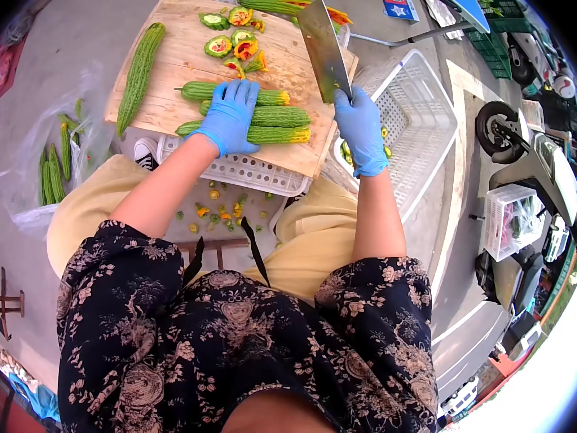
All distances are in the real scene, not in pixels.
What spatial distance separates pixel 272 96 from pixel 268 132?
7.4 centimetres

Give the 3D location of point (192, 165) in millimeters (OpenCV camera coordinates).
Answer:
(-139, -77, 298)

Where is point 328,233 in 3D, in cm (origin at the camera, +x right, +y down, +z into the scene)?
(8.1, 3.4, 43.9)

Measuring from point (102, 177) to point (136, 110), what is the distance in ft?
0.783

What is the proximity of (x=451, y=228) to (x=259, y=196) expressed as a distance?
127.8 centimetres

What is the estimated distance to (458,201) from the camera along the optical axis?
1.157 m

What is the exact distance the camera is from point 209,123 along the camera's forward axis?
1.092 ft

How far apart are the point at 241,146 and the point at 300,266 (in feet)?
0.828

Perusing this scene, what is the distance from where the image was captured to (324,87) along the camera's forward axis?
1.087 feet

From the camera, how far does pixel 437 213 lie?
1.133 m

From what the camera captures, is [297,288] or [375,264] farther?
[297,288]

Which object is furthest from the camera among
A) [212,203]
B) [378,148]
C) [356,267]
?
[212,203]

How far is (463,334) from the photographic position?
1668 mm

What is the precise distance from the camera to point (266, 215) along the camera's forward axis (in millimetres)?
852

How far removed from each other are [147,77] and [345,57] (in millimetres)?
439

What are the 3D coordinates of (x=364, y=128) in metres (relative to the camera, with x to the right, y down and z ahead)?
(0.104, -0.122, 0.277)

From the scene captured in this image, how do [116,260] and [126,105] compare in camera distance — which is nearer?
[116,260]

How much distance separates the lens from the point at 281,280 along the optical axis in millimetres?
438

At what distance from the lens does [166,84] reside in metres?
0.346

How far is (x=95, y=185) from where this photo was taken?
0.391m

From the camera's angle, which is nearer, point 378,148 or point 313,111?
point 378,148

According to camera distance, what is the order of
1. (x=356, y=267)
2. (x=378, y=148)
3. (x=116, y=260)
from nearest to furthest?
(x=116, y=260) < (x=378, y=148) < (x=356, y=267)

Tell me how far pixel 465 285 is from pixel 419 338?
2012 millimetres
